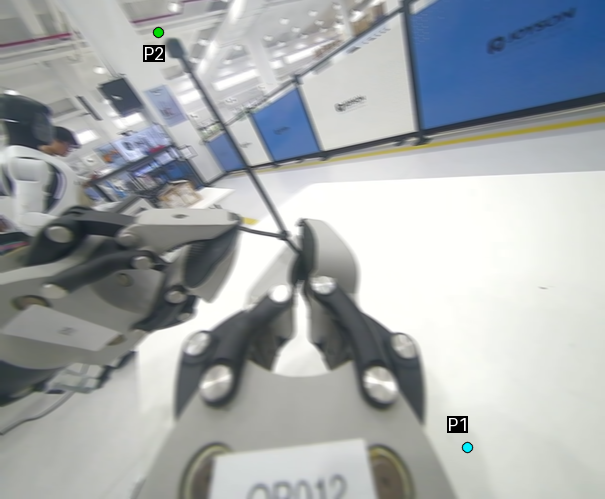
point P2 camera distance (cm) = 343.1
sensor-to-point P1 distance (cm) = 14.6
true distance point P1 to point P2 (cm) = 547.3
